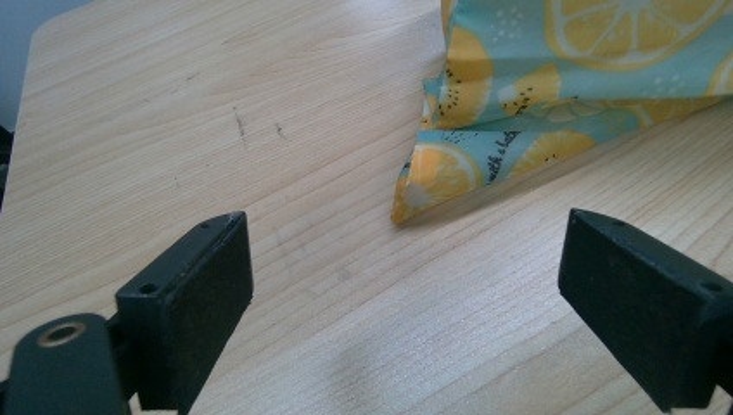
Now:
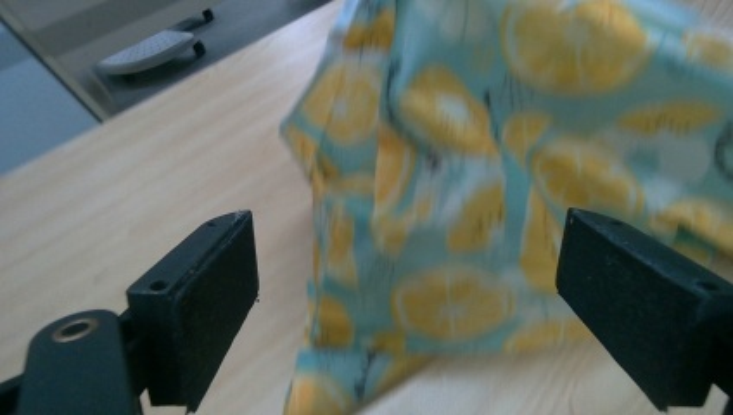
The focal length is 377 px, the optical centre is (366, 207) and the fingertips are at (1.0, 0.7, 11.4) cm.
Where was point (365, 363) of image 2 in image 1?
[503, 139]
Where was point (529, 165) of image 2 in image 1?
out of view
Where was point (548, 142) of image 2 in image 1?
out of view
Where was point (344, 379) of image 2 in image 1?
[478, 154]
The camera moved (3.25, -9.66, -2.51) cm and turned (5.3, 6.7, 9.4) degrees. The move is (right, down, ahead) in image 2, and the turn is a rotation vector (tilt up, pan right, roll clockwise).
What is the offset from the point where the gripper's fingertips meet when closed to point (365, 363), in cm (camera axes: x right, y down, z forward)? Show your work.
Match in image 1: (503, 139)
Lens distortion: small
Corrected for the turn = (503, 139) rotated by (-5.3, -6.7, -9.4) degrees = (444, 159)
Shift in y = 159 - 363 = -204 px
Pixels from centre = 159 - 207 = -48 px
Depth = (focal length * move down - pixels from centre * move ahead) / shift = (377 * (-9.66) - (-48) * (-2.51)) / (-204) = (-3641.82 - 120.48) / (-204) = -3762.3 / (-204) = 18.4 cm
Right of the camera = (x - centre x) * depth / focal length = (365 - 366) * 18.4 / 377 = 0.0 cm
Down from the camera = (y - centre y) * depth / focal length = (363 - 207) * 18.4 / 377 = 7.6 cm
From the fingertips = (right, down, depth) - fingertips = (0.0, 7.6, 18.4) - (1.0, 0.7, 11.4) = (-1.0, 6.9, 7.0) cm
Would closing now pinch that exact spot? no
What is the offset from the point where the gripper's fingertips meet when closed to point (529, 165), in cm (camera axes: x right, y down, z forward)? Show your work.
Match in image 1: out of view, so can't triangulate
Depth by eye ≈ 19.1 cm
Right of the camera = (x - centre x) * depth / focal length = (529 - 366) * 19.1 / 377 = 8.3 cm
Down from the camera = (y - centre y) * depth / focal length = (165 - 207) * 19.1 / 377 = -2.1 cm
From the fingertips = (right, down, depth) - fingertips = (8.3, -2.1, 19.1) - (1.0, 0.7, 11.4) = (7.3, -2.8, 7.7) cm
Would closing now pinch that exact spot? no
